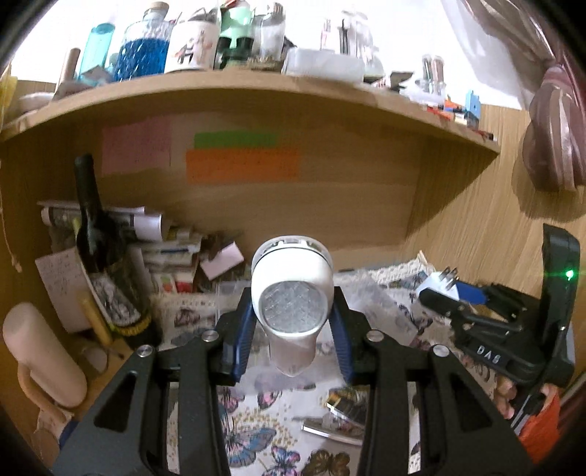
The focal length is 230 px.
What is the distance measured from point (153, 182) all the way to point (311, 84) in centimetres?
32.6

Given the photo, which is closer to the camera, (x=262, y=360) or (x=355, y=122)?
(x=262, y=360)

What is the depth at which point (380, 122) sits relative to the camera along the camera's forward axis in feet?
1.055

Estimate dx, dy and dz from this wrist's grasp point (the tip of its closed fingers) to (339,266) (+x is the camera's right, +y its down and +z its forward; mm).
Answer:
(115, 40, 414)

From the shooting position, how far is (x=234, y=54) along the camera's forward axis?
6.82 inches

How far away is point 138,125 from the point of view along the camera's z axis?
28.7 centimetres

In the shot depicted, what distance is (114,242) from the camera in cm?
20.8

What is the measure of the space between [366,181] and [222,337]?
45.9 cm

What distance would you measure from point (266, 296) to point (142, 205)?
1.250ft

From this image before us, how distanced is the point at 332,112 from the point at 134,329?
42.3 cm

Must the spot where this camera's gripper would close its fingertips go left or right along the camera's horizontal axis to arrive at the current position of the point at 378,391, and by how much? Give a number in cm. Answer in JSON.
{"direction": "right", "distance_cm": 2.5}

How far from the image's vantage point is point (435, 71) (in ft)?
1.022

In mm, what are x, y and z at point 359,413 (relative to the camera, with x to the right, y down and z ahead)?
(82, 218, 205)

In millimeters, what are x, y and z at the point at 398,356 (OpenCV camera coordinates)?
(36, 41, 63)

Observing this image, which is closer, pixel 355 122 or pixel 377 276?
pixel 355 122

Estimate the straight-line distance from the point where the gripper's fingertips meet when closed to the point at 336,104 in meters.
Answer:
0.200

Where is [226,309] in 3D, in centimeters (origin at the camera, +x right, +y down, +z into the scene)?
(-11.3, 12.2, 35.1)

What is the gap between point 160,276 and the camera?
11.75 inches

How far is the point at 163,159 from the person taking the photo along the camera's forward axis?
13.02 inches

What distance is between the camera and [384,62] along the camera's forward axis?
36.4cm

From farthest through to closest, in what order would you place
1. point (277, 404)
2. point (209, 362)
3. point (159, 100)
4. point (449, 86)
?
point (449, 86) → point (277, 404) → point (159, 100) → point (209, 362)

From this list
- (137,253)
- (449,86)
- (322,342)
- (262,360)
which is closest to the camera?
(137,253)

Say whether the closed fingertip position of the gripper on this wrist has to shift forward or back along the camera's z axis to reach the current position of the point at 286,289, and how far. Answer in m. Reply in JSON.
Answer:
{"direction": "back", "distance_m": 0.034}

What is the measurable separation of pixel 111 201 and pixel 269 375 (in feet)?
1.347

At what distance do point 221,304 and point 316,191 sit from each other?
0.279 meters

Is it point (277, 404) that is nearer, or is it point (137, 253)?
point (277, 404)

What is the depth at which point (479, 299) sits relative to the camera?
0.164m
